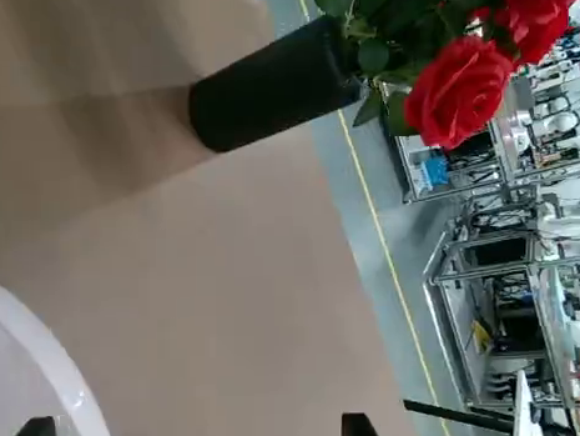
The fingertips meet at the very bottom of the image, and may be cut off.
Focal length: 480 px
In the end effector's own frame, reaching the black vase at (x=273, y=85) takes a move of 2 inches to the right, 7 inches up and 15 inches forward.
